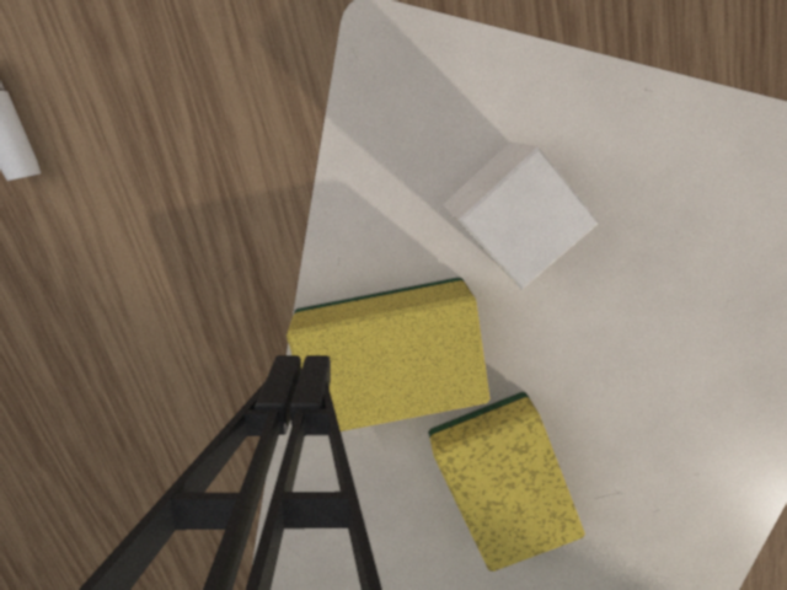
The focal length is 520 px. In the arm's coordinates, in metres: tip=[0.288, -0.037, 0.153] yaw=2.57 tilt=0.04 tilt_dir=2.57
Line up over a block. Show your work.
Block: at (522, 212)
Where the gripper would land: (328, 251)
Gap right in the picture ≈ 0.087 m
Gap up in the picture ≈ 0.030 m
Picture right, in the arm's axes = (cos(yaw), sin(yaw)) = (cos(2.57), sin(2.57)) = (-0.841, 0.541)
Picture up, in the arm's axes = (-sin(yaw), cos(yaw)) = (-0.541, -0.841)
Move = gap right × picture right + gap up × picture up = 0.087 × (-0.841, 0.541) + 0.030 × (-0.541, -0.841) = (-0.089, 0.022) m
Goal = tip + move = (0.288, -0.037) + (-0.089, 0.022) = (0.199, -0.015) m
Length of the move = √((-0.089)² + 0.022²) = 0.092 m
Lined up already (within 0.02 m)? 0.092 ≥ 0.02, so no
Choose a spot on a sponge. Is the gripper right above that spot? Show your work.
Sponge: at (397, 352)
Where the gripper would land: (328, 251)
Gap right in the picture ≈ 0.034 m
Gap up in the picture ≈ -0.042 m
Picture right, in the arm's axes = (cos(yaw), sin(yaw)) = (cos(2.57), sin(2.57)) = (-0.841, 0.541)
Picture up, in the arm's axes = (-sin(yaw), cos(yaw)) = (-0.541, -0.841)
Move = gap right × picture right + gap up × picture up = 0.034 × (-0.841, 0.541) + (-0.042) × (-0.541, -0.841) = (-0.006, 0.054) m
Goal = tip + move = (0.288, -0.037) + (-0.006, 0.054) = (0.282, 0.017) m
Length of the move = √((-0.006)² + 0.054²) = 0.054 m
Lined up (within 0.02 m)? 0.054 ≥ 0.02, so no
